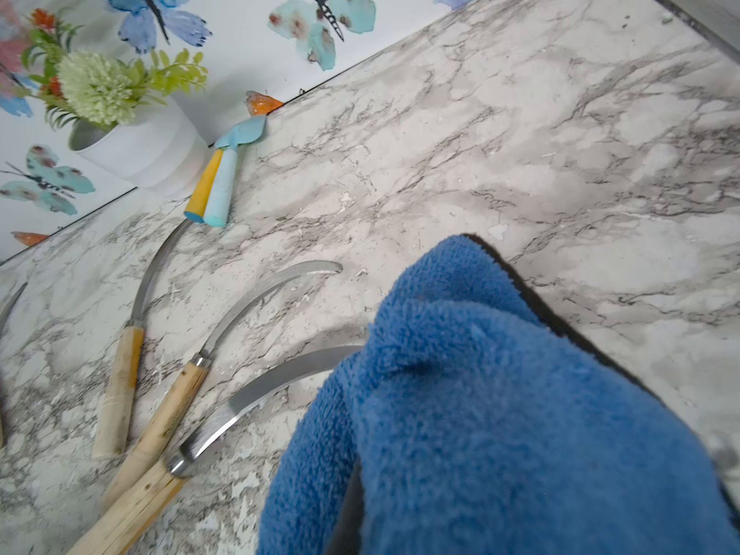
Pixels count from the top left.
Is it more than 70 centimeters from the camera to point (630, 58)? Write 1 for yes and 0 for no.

0

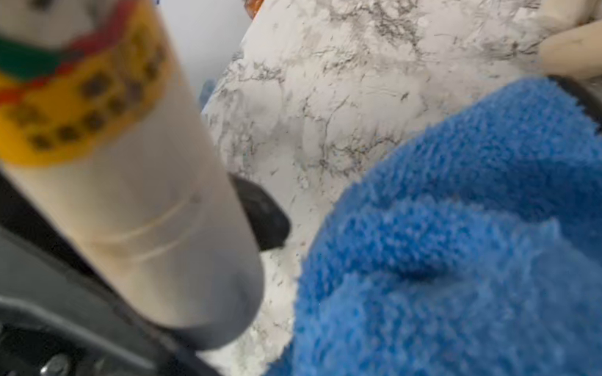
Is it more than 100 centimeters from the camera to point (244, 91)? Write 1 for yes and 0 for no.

0

